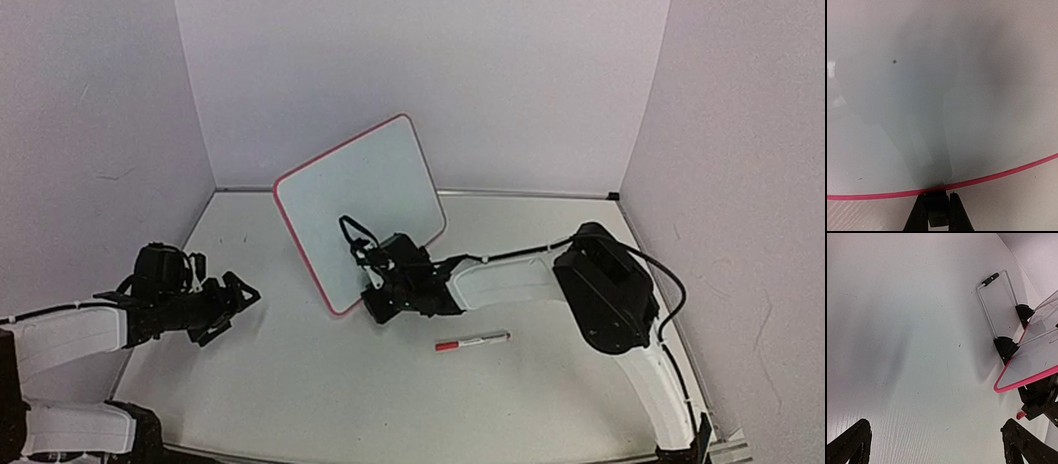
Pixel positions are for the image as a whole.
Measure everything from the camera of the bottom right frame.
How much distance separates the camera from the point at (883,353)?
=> 6.2 inches
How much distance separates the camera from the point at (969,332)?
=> 9.8 inches
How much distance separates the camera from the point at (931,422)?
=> 7.5 inches
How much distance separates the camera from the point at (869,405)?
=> 5.7 inches
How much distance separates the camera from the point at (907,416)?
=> 6.7 inches
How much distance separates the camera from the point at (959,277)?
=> 9.6 inches
